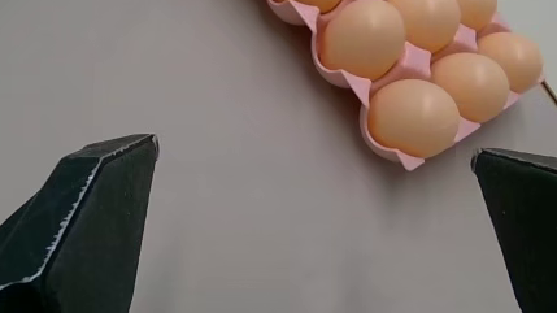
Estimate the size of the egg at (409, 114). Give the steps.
Real size ≈ 4.2 cm
Endpoints: (371, 102), (455, 130)
Size in the image = √((455 − 371)² + (130 − 102)²) = 89 px
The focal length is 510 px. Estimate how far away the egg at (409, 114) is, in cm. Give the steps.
Depth = focal length × real size ÷ size in the image = 510 × 4.2 ÷ 89 = 24.1 cm
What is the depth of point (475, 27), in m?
0.301
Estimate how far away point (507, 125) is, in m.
0.311
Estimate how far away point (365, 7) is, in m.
0.252
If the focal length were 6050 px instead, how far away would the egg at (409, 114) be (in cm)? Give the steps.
Depth = focal length × real size ÷ size in the image = 6050 × 4.2 ÷ 89 = 285.5 cm
